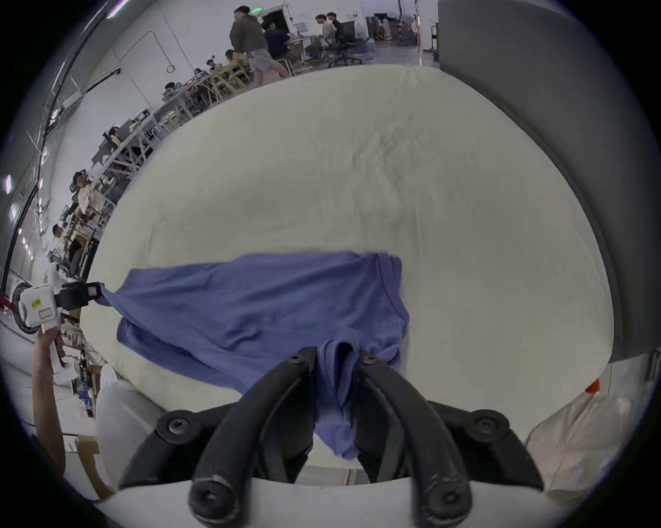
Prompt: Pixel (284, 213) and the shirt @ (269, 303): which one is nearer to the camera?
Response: the shirt @ (269, 303)

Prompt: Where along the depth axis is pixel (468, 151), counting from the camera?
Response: 288 millimeters

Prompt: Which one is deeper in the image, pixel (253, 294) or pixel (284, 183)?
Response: pixel (284, 183)

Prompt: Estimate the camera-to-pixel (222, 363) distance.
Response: 208 millimeters

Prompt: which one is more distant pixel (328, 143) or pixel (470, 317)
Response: pixel (328, 143)

